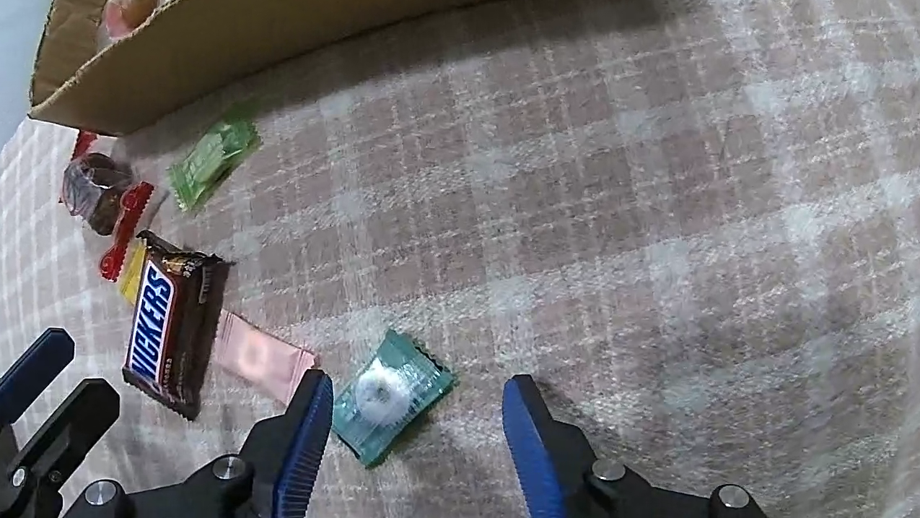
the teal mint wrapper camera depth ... 13 cm
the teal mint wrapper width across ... 2 cm
